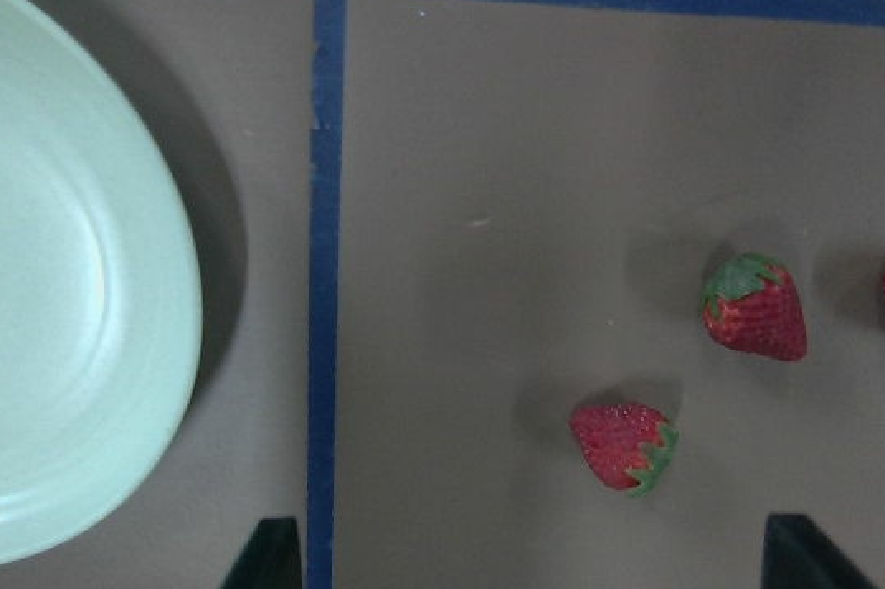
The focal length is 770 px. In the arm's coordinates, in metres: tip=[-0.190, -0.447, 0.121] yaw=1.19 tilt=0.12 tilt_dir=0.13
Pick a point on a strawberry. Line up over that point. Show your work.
Strawberry: pixel (752, 306)
Spot straight below the gripper: (493, 356)
Gap right in the image ~ 0.079 m
Gap up in the image ~ 0.023 m
Image right, in the arm's axes = (cos(yaw), sin(yaw)) = (cos(1.19), sin(1.19)) = (0.372, 0.928)
Image up, in the arm's axes = (-sin(yaw), cos(yaw)) = (-0.928, 0.372)
Move = gap right * image right + gap up * image up = 0.079 * (0.372, 0.928) + 0.023 * (-0.928, 0.372) = (0.008, 0.082) m
Target = tip + move = (-0.190, -0.447) + (0.008, 0.082) = (-0.182, -0.365) m
Length of the move = sqrt(0.008**2 + 0.082**2) = 0.082 m
Lined up before moving (within 0.02 m)? 0.082 >= 0.02, so no
